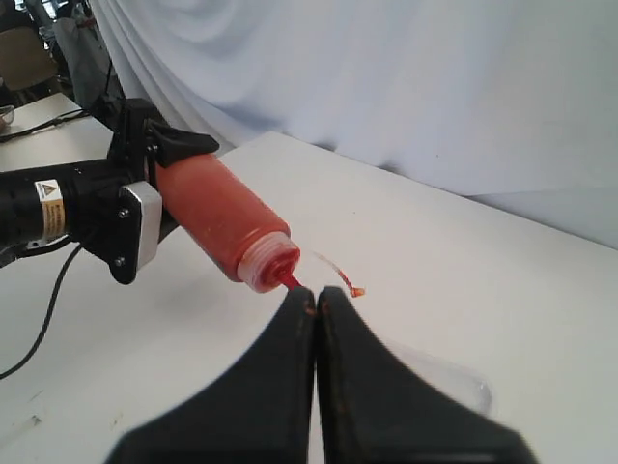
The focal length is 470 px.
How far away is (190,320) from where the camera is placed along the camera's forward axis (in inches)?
25.60

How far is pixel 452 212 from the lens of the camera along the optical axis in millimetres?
707

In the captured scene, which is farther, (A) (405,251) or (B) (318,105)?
(B) (318,105)

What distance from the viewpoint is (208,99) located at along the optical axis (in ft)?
4.28

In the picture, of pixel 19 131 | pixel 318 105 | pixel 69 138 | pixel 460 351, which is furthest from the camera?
pixel 19 131

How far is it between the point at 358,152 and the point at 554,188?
38.3cm

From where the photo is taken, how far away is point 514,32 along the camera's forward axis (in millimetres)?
521

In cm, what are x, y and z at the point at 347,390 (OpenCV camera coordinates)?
(0.6, 2.6, 7.1)

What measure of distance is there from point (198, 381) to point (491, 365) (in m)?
0.32

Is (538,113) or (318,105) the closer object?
(538,113)

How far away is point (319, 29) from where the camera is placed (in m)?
0.80

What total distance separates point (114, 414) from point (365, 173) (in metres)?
0.55

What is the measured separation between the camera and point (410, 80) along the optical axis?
2.263 feet

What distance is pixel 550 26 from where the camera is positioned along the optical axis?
19.02 inches

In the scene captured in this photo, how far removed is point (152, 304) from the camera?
702mm

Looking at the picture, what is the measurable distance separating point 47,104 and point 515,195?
189.5 cm

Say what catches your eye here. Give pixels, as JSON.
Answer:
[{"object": "bottle", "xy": [221, 217]}]

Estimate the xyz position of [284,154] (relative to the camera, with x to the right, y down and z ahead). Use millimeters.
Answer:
(-52, -125, 1028)
